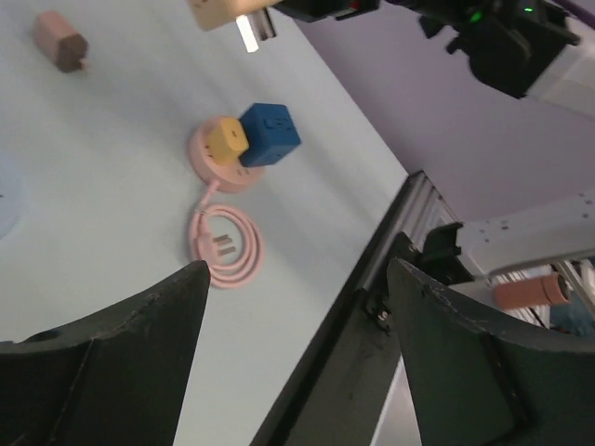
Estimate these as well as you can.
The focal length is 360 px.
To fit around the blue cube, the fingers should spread 2.6 in.
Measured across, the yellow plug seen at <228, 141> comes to 1.9 in.
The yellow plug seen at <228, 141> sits 16.6 in from the camera.
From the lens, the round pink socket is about 18.3 in away.
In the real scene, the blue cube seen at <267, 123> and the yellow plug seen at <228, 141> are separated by 2.2 in, point to point.
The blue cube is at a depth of 17.4 in.
